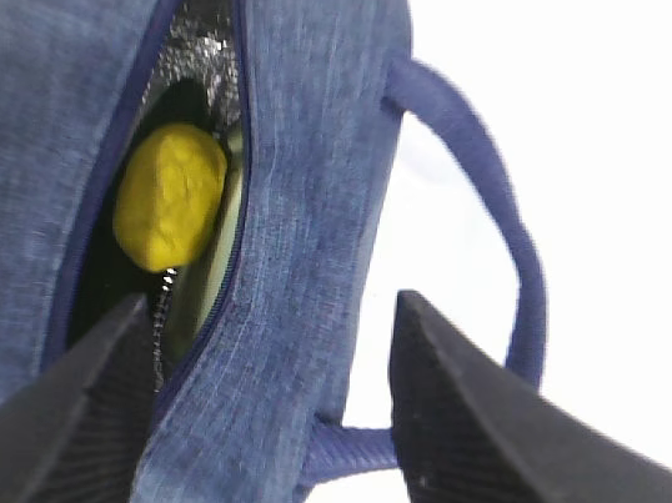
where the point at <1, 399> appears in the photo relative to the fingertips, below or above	Below.
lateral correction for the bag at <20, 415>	Left.
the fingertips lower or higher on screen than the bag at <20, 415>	Higher.
